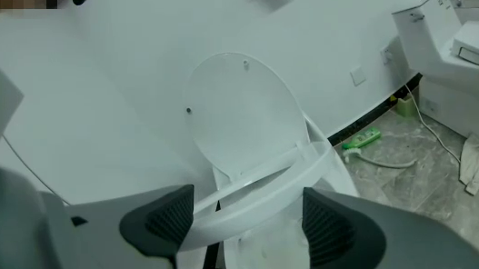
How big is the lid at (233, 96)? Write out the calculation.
Physical span: about 38.6 cm
Opposite edges: (214, 55), (264, 162)
Apparent span = sqrt((264 - 214)^2 + (162 - 55)^2) = 118 px
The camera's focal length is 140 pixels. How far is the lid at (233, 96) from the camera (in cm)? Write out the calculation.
Distance = focal length * physical span / apparent span = 140 * 38.6 / 118 = 45.8 cm
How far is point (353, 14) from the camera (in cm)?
50.0
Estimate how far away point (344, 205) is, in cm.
5.2
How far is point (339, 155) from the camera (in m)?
0.749
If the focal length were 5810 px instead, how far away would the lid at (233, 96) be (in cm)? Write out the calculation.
Distance = focal length * physical span / apparent span = 5810 * 38.6 / 118 = 1900.6 cm
